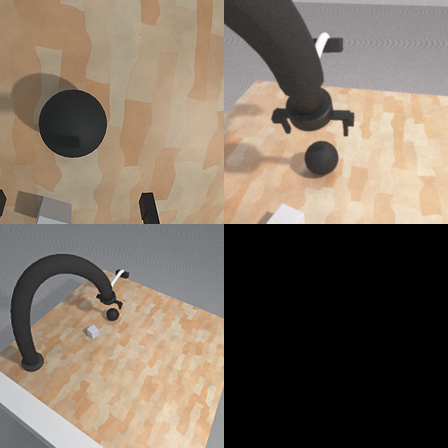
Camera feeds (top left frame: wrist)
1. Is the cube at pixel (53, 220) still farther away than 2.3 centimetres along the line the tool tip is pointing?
Yep
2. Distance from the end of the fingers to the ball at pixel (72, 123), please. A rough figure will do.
6 centimetres
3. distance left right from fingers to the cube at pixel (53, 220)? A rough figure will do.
3 centimetres to the left
